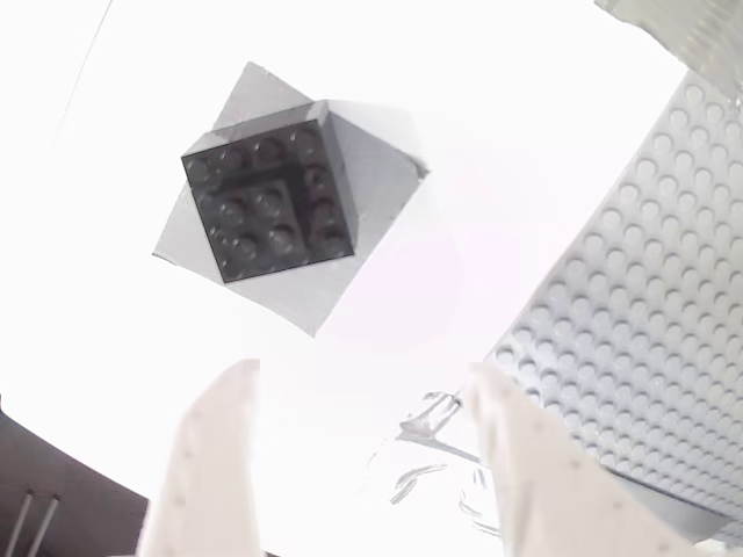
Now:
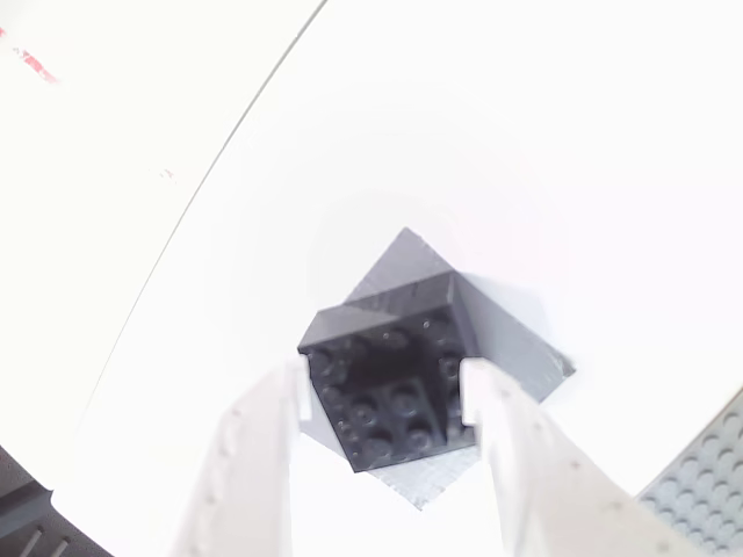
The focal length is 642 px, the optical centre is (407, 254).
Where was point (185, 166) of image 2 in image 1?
[71, 54]
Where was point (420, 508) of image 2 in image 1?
[313, 335]
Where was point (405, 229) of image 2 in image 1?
[249, 63]
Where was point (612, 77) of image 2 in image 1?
out of view
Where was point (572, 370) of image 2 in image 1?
[426, 172]
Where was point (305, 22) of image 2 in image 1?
out of view
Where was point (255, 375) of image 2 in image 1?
[146, 223]
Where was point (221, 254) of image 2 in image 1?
[105, 120]
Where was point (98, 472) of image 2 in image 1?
[35, 361]
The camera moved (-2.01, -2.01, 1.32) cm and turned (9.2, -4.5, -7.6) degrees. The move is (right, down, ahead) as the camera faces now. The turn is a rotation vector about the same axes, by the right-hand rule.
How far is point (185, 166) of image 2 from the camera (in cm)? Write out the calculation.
Same point in image 1: (71, 54)
Lens distortion: too large to triangulate
Depth by eye ≈ 13.5 cm
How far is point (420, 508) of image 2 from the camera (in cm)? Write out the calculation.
Same point in image 1: (313, 335)
Lens distortion: too large to triangulate
Depth by eye ≈ 15.5 cm
